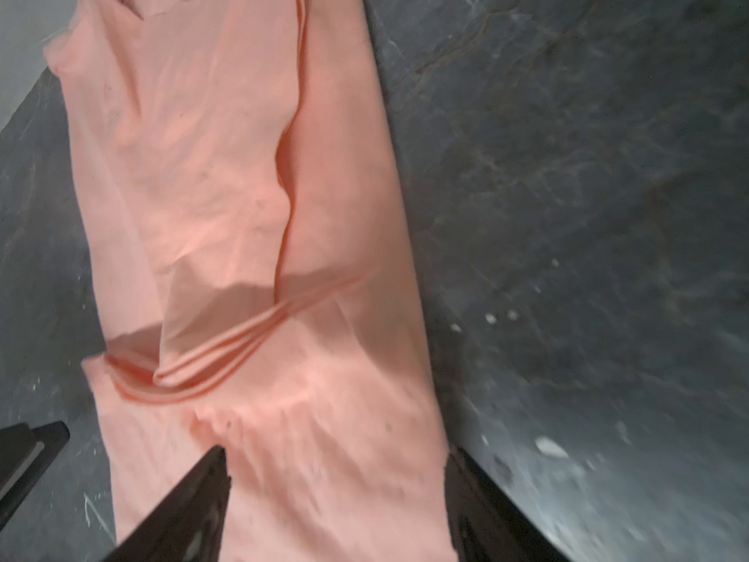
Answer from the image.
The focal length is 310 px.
(1) Looking down the gripper's axis, how far ahead of the tips is the peach cloth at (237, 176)? (in centimetres)
Solution: 11.9 cm.
(2) left/right distance from the fingertips to the peach cloth
(in centimetres)
Solution: 5.4 cm to the left.
(3) Vertical offset of the peach cloth w.r.t. gripper axis, end-effector frame. (in centimetres)
Solution: 5.8 cm up.
